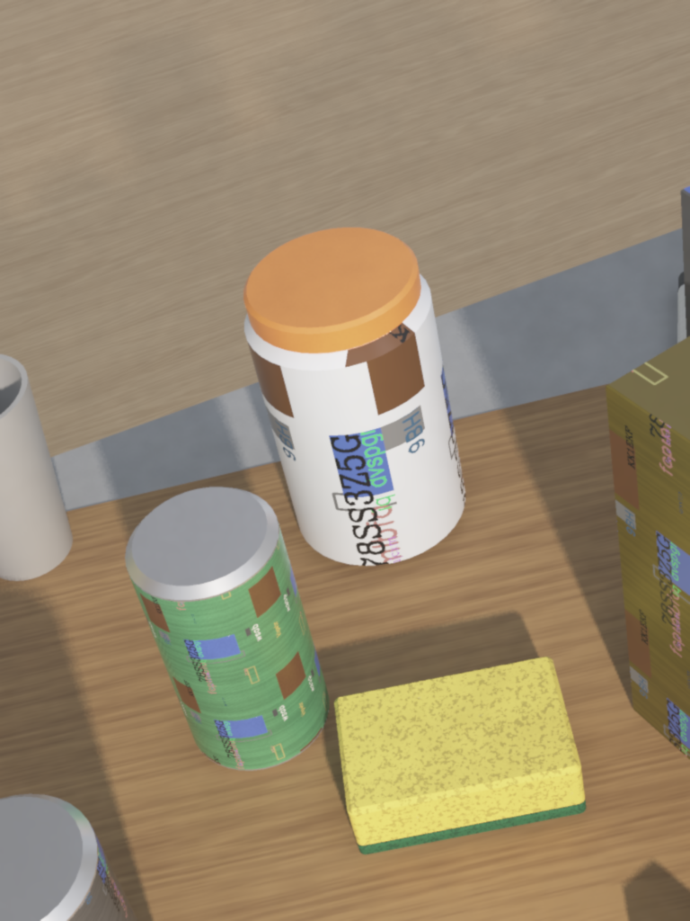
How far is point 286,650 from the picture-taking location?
649 millimetres

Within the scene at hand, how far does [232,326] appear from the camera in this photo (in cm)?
231.2

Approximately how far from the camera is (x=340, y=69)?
2.874 metres

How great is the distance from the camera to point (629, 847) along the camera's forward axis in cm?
62.4

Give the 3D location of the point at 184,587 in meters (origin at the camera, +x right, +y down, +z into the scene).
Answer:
(-0.065, 0.051, 0.610)

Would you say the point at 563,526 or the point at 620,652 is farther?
the point at 563,526

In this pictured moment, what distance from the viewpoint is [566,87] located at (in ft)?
8.756

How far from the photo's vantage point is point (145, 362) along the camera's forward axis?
2286 mm

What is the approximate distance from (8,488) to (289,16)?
8.195 feet

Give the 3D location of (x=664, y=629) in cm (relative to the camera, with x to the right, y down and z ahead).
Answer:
(12.8, 6.8, 60.9)

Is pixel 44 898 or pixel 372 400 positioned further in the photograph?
pixel 372 400

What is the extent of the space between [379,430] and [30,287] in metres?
1.892

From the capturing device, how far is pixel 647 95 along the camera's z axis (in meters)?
2.598

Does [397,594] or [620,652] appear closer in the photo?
[620,652]

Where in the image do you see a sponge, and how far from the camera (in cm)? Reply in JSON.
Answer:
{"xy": [457, 755], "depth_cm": 63.5}

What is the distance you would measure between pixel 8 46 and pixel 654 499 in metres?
2.932

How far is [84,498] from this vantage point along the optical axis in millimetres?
855

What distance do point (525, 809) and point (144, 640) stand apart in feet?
0.738
